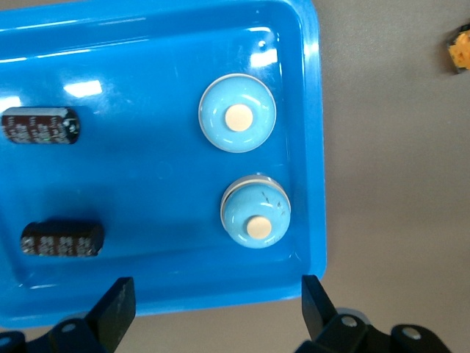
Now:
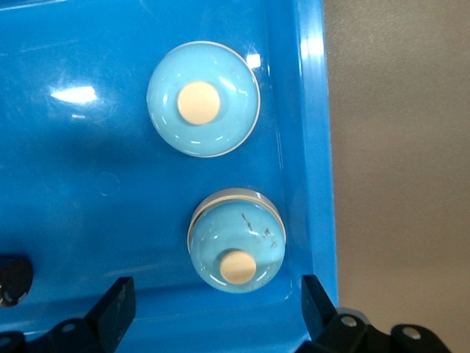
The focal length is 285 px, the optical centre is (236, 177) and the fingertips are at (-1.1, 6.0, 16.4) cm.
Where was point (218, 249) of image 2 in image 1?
[245, 216]
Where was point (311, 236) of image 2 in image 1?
[308, 207]
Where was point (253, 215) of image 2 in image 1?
[269, 193]
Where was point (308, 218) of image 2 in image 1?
[307, 197]
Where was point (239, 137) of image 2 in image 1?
[261, 139]
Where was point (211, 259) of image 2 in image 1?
[240, 223]
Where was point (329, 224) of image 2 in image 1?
[321, 200]
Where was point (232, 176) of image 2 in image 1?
[253, 166]
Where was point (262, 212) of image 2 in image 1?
[275, 191]
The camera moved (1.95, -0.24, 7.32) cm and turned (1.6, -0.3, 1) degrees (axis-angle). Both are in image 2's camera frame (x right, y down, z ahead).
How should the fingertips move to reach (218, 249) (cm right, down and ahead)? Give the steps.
Match in image 1: (245, 216)
Lens distortion: small
Without the rotation = (245, 216) rotated by (-1.6, 0.3, -1) degrees = (247, 224)
Parallax in x = 247 − 218 = 29 px
Pixels from centre = 247 − 236 = 11 px
Depth = (focal length × move right − pixels from centre × move ahead) / parallax = (285 × 1.95 − 11 × 7.32) / 29 = (555.75 − 80.52) / 29 = 475.23 / 29 = 16.4 cm
Right of the camera = (x − centre x) × depth / focal length = (218 − 236) × 16.4 / 285 = -1.0 cm
Down from the camera = (y − centre y) × depth / focal length = (249 − 177) × 16.4 / 285 = 4.1 cm
Offset = (right, down, depth) − fingertips = (-1.0, 4.1, 16.4) − (-1.1, 6.0, 16.4) = (0.1, -1.9, 0.0) cm
Is that point where the fingertips would close? no
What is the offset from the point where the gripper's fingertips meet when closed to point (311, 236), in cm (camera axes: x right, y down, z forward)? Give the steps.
Match in image 1: (308, 207)
Lens distortion: small
Without the rotation = (308, 207) rotated by (-1.6, 0.3, -1) degrees = (310, 214)
Parallax in y = 214 − 236 = -22 px
Pixels from centre = 214 − 177 = 37 px
Depth = (focal length × move down − pixels from centre × move ahead) / parallax = (285 × (-0.24) − 37 × 7.32) / (-22) = (-68.4 − 270.84) / (-22) = -339.24 / (-22) = 15.4 cm
Right of the camera = (x − centre x) × depth / focal length = (311 − 236) × 15.4 / 285 = 4.1 cm
Down from the camera = (y − centre y) × depth / focal length = (236 − 177) × 15.4 / 285 = 3.2 cm
Offset = (right, down, depth) − fingertips = (4.1, 3.2, 15.4) − (-1.1, 6.0, 16.4) = (5.2, -2.8, -1.0) cm
Is that point where the fingertips would close? no
